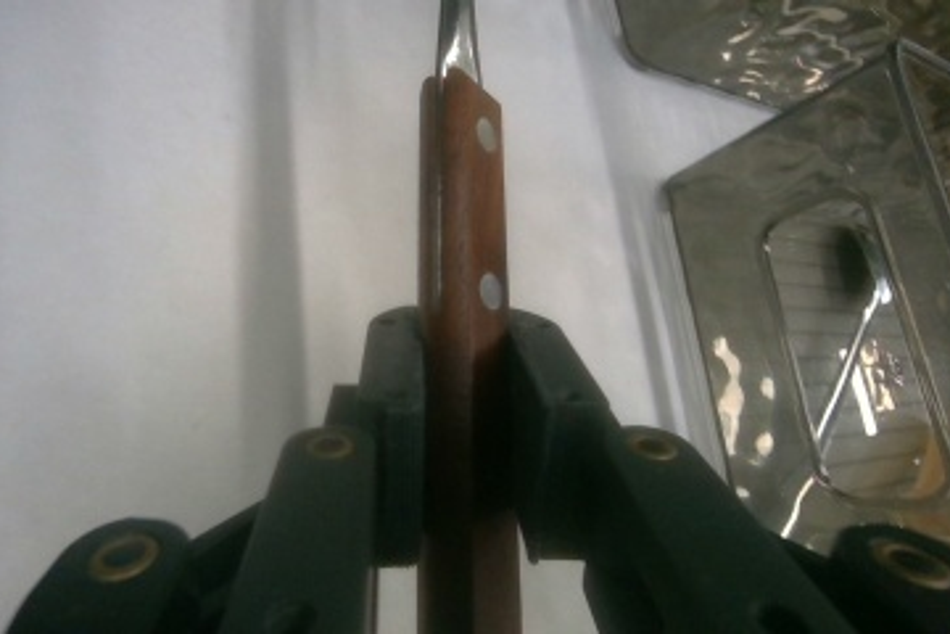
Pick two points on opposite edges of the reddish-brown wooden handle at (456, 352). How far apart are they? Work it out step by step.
Real span ~ 1.1 cm
Endpoints: (426, 352), (502, 352)
Span in the image = 502 - 426 = 76 px
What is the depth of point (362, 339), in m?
0.14
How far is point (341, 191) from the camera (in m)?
0.15
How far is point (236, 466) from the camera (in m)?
0.12
